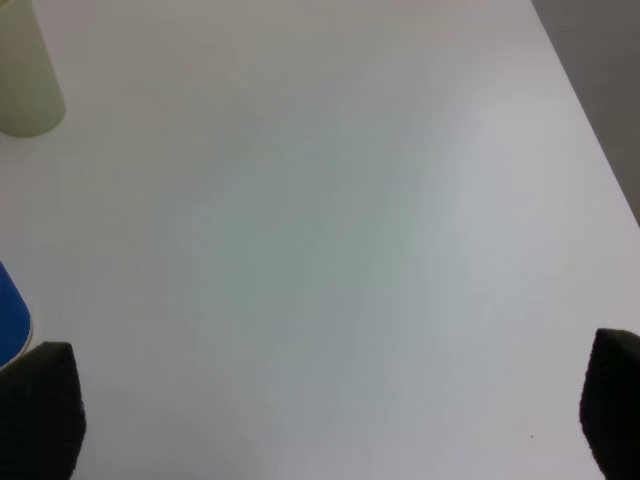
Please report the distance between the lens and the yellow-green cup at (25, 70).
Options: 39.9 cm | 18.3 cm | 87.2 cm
39.9 cm
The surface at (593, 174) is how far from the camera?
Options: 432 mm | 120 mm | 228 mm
432 mm
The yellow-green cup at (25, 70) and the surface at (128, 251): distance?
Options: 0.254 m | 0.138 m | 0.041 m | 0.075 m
0.138 m
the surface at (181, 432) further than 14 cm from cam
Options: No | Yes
Yes
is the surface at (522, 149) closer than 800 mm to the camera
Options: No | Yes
Yes
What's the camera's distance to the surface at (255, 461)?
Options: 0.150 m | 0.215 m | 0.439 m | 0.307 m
0.307 m
